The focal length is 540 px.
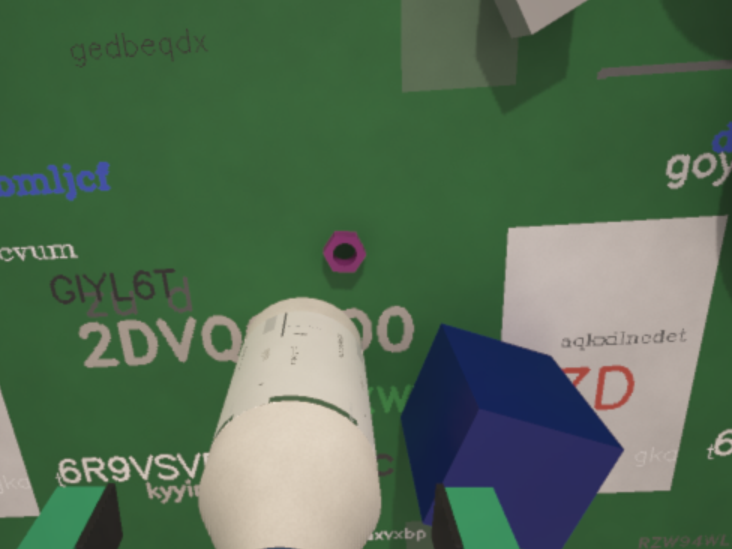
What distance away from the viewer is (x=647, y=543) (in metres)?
0.313

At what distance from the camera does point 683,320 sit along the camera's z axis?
264mm

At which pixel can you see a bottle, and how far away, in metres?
(291, 474), 0.148 metres

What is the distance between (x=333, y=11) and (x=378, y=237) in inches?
3.62

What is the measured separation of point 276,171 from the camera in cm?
22.6

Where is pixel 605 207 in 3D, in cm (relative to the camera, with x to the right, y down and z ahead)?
(10.1, -2.9, 24.2)

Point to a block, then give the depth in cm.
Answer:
(506, 435), 19.7 cm

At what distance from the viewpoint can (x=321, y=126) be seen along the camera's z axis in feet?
0.726

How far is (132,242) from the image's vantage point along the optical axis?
0.233m

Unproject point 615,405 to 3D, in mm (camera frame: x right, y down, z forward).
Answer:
(122, 65, 279)

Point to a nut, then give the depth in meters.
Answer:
[344,263], 0.237 meters

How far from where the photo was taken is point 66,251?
0.232 m

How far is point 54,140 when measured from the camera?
0.215 meters

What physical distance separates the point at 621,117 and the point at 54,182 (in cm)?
23.7

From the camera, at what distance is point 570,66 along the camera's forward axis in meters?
0.221

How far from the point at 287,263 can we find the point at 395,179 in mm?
60
